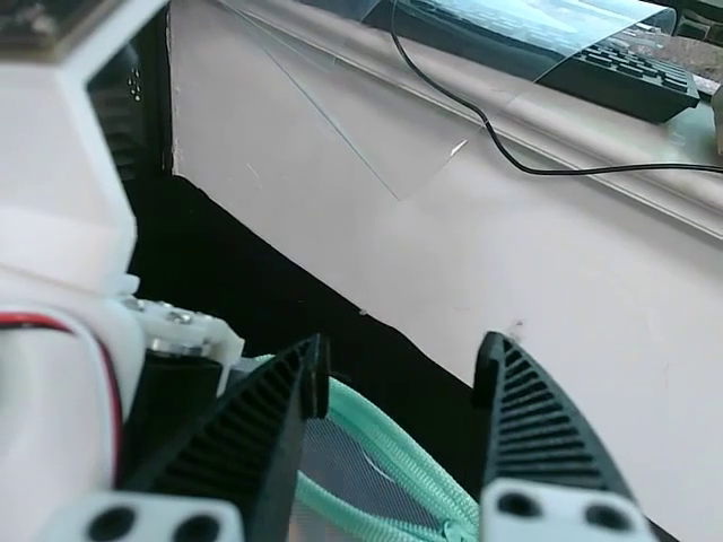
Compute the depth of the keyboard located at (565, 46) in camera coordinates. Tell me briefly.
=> Maybe 35.4 cm.
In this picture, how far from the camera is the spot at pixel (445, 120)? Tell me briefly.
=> Estimated at 38.5 cm.
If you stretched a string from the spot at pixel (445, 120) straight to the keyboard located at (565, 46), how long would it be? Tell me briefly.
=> 9.4 cm
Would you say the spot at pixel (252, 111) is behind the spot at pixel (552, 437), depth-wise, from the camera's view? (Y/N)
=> Y
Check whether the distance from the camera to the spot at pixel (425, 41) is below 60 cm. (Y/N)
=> Y
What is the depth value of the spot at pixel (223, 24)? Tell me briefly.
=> 53.8 cm or so.
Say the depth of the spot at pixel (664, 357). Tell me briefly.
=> Depth: 35.7 cm.
